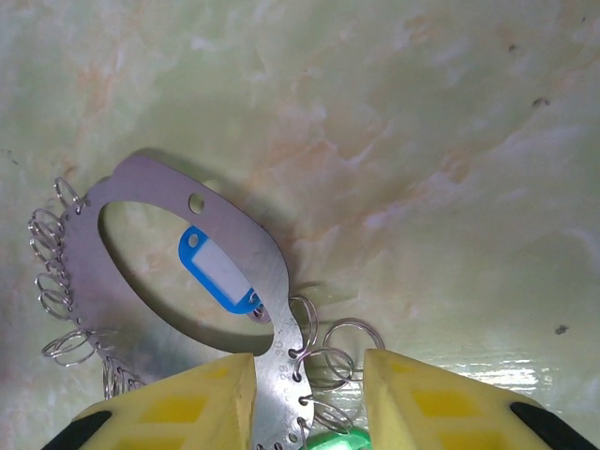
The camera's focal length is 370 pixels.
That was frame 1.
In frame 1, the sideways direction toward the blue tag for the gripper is left.
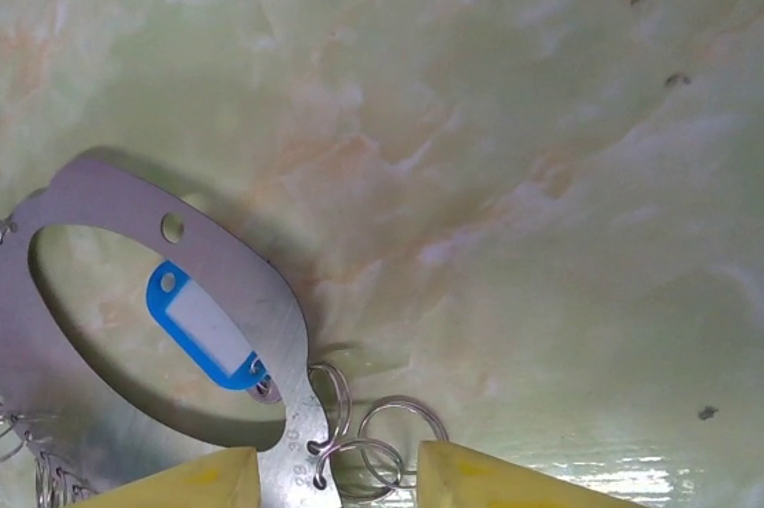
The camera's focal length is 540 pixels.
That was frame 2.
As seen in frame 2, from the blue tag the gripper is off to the right.
